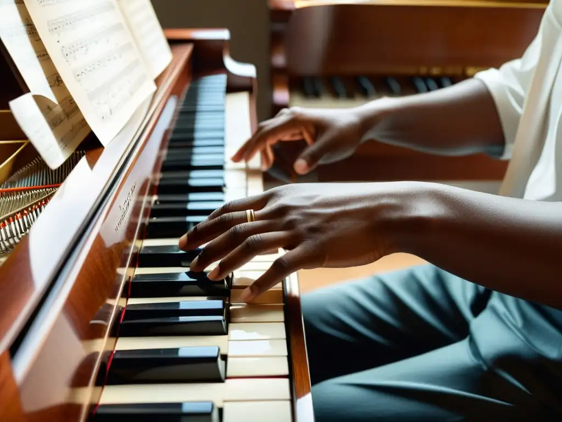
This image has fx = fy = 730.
Measured end to end, the black piano key at column 167, row 366 is approximately 9.1 centimeters.
Measured from the camera, the piano keyboard at column 360, row 89 is 135.6 centimeters away.
Based on the photo, the length of the shirt cuff at column 503, row 110 is estimated at 11.3 centimeters.
Physically, the white piano key at column 201, row 392 is about 14.7 centimeters in length.
The distance from the camera to the black piano key at column 167, row 366 is 57.6 centimeters.
